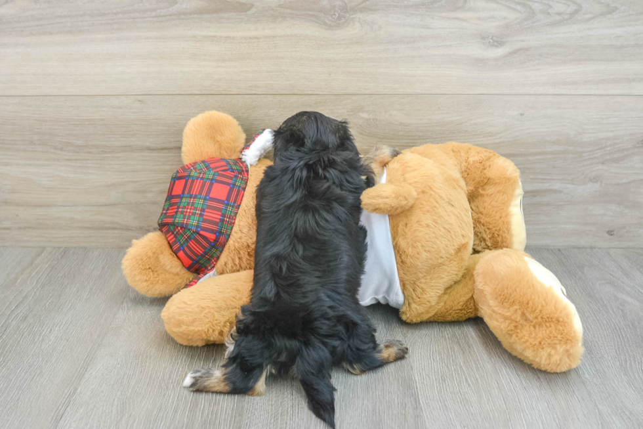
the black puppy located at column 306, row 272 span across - 10 centimetres
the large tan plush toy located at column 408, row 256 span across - 21 centimetres
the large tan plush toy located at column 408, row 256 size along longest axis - 45 centimetres
